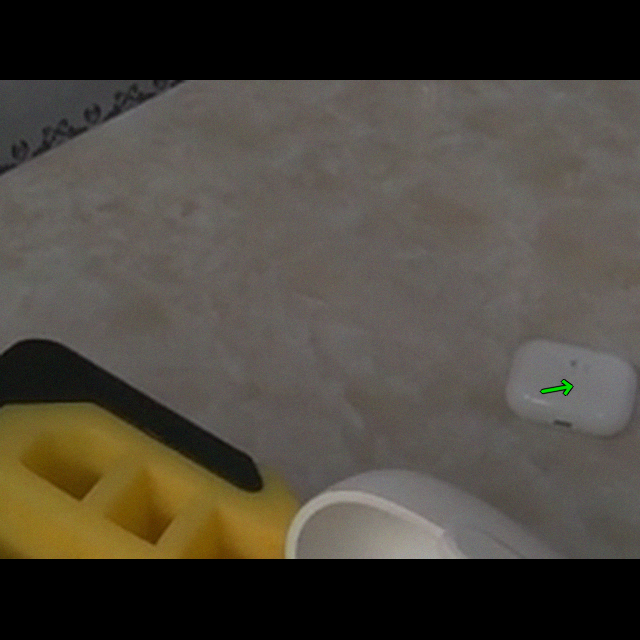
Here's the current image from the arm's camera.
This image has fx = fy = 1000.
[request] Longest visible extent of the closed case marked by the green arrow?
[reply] Roughly 2.3 in at its longest.
